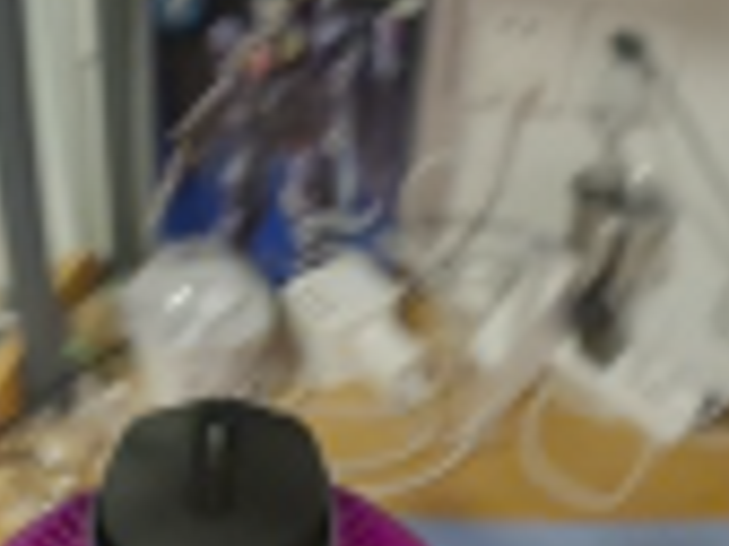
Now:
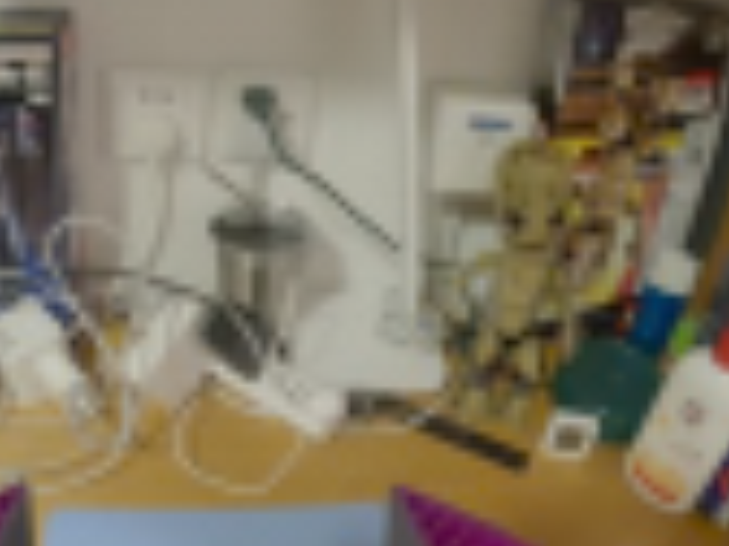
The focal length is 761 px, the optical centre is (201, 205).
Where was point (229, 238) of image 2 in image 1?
[591, 203]
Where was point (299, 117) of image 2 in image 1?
[665, 71]
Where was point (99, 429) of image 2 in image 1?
[429, 420]
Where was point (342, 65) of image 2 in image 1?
[713, 17]
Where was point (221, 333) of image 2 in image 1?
[593, 312]
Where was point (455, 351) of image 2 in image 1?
out of view
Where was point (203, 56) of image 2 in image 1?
out of view
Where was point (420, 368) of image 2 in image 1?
out of view
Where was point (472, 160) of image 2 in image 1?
out of view
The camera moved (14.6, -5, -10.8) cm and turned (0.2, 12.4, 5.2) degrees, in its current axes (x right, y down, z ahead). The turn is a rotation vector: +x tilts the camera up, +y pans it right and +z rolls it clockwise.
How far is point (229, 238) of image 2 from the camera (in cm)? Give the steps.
Match in image 1: (591, 203)
Lens distortion: too large to triangulate
Depth by eye ≈ 66.0 cm
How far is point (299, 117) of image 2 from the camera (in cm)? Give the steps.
Match in image 1: (665, 71)
Lens distortion: too large to triangulate
Depth by eye ≈ 68.6 cm
